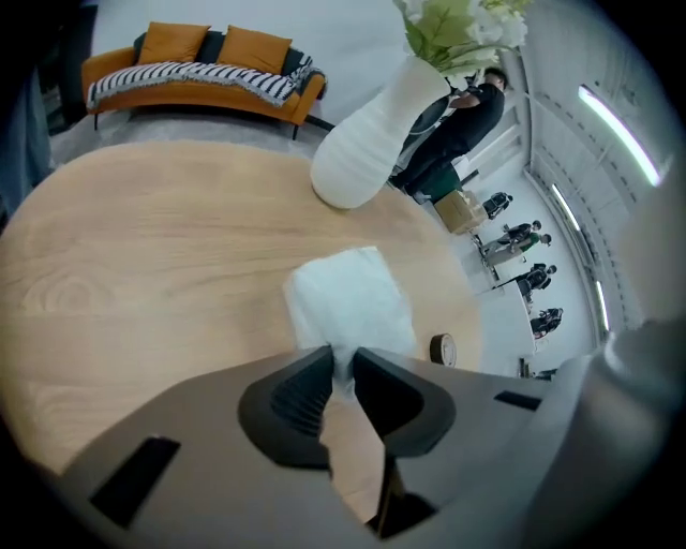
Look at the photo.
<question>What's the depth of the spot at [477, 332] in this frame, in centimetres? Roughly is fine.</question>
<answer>Maybe 33 centimetres.</answer>
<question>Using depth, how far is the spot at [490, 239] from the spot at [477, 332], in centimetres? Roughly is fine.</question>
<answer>~549 centimetres</answer>
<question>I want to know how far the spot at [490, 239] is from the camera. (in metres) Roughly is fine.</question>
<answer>I'd estimate 3.83 metres.</answer>
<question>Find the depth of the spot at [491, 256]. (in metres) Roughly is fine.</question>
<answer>3.09 metres.</answer>
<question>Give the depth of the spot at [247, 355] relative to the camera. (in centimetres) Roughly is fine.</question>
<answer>10 centimetres.</answer>
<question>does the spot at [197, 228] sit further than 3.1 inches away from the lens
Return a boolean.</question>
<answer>True</answer>
